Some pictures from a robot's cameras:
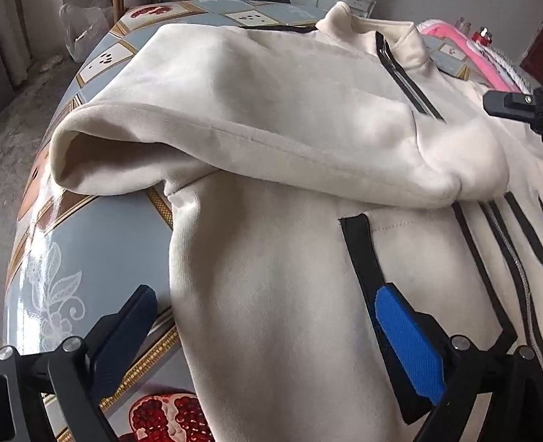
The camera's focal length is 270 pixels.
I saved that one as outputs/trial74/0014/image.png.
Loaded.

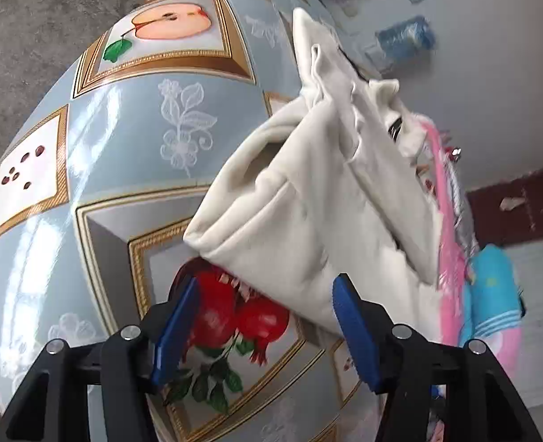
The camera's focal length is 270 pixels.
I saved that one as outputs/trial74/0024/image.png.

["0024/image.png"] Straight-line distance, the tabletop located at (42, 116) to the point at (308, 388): 251 mm.
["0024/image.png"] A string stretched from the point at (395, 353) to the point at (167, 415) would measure 104 mm.
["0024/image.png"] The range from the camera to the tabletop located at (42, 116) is 113 mm.
